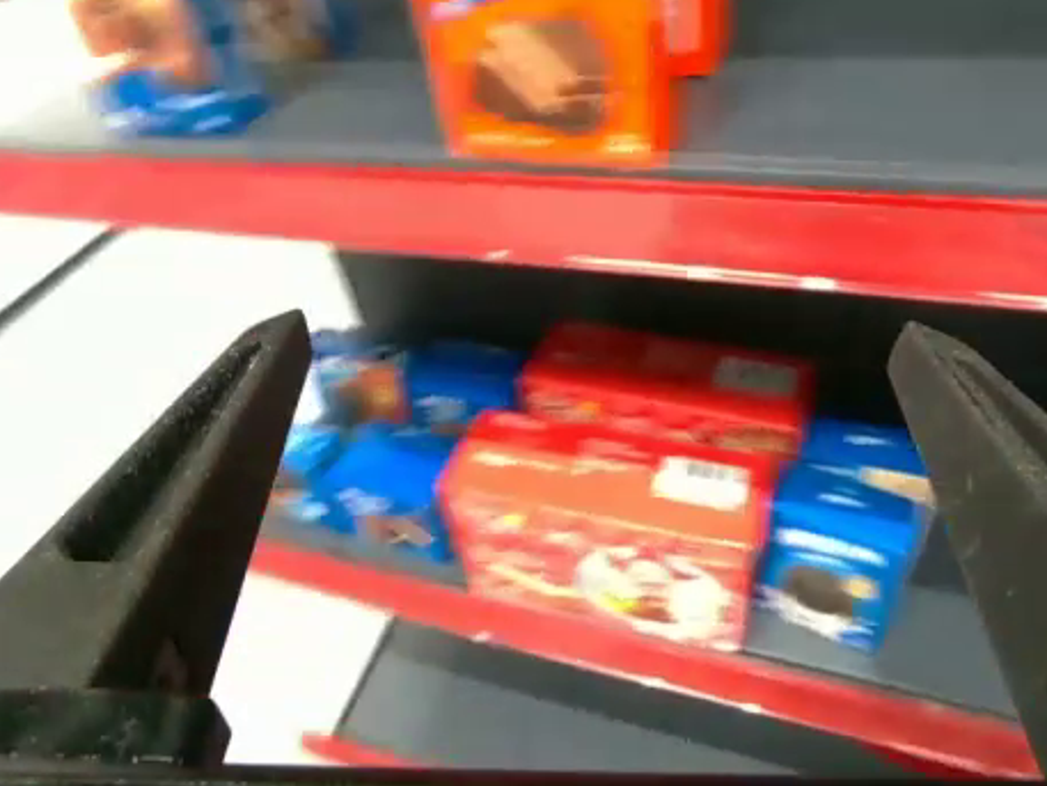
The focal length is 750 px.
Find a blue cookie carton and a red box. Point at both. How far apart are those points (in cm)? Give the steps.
Blue cookie carton: pixel (848, 528), depth ≈ 60.8 cm
Red box: pixel (610, 523), depth ≈ 64.5 cm
Gap across the image ≈ 19.0 cm
Depth gap = 64.5 − 60.8 = 3.7 cm
Distance = √(gap across the image² + depth gap²) = √(19.0² + 3.7²) = 19.4 cm
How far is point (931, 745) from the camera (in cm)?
62.7
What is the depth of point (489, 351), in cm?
82.5
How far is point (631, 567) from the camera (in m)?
0.67
